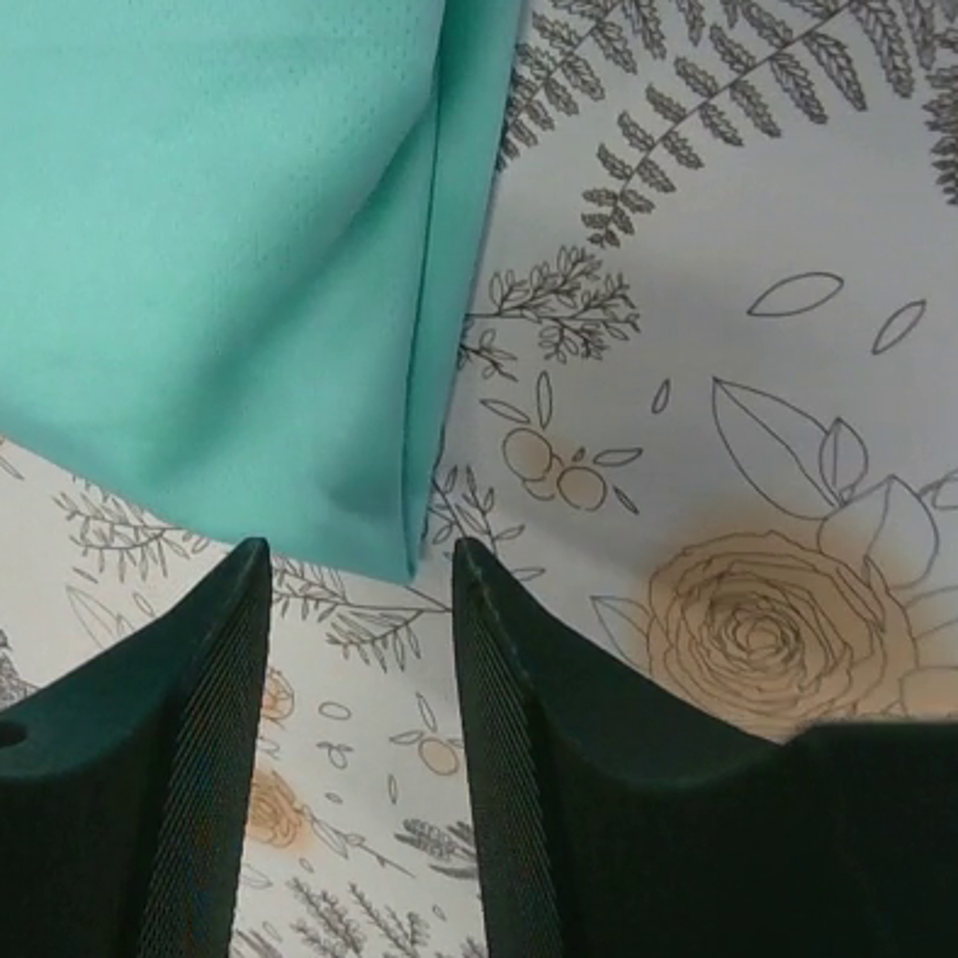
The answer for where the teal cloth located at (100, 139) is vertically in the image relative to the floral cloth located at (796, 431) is up.
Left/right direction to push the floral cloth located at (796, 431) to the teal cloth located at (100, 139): left.
